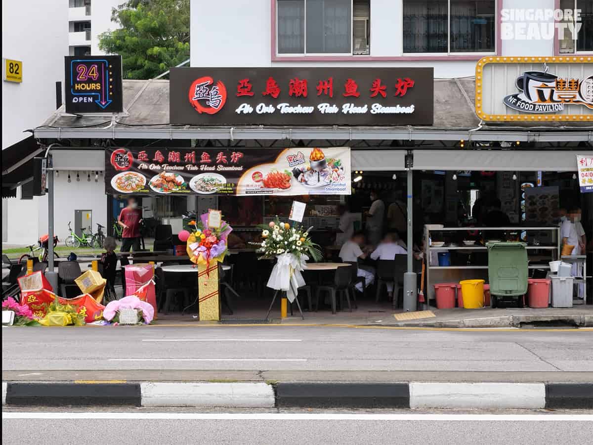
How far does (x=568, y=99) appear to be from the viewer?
14.4 metres

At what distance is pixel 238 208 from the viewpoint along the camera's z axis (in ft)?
64.7

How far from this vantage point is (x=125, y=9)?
4081 centimetres

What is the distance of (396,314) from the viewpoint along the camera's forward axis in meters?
14.6

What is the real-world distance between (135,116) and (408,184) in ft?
18.6

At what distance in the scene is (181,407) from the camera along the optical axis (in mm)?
7082

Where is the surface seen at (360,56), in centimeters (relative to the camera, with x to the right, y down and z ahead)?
(155, -401, 1803)

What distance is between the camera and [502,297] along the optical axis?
1404cm

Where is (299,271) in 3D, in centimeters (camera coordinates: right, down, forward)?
(5, 92, 1419)

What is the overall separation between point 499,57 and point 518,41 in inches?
150

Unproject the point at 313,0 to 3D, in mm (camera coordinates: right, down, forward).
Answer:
(399, -5342, 18000)

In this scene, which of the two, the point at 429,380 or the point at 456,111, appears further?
the point at 456,111

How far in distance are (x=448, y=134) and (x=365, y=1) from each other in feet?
19.1

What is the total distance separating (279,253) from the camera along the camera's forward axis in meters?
13.9

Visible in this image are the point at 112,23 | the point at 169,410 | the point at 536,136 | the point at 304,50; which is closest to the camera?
the point at 169,410

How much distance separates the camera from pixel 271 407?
23.4ft

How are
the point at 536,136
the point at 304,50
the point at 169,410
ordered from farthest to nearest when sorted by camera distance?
the point at 304,50, the point at 536,136, the point at 169,410

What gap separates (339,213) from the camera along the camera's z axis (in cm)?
1955

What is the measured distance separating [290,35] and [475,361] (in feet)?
36.3

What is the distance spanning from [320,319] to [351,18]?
7827mm

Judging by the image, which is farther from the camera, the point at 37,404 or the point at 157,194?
the point at 157,194

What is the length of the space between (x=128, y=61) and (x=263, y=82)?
2637 centimetres

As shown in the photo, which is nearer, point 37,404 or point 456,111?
point 37,404
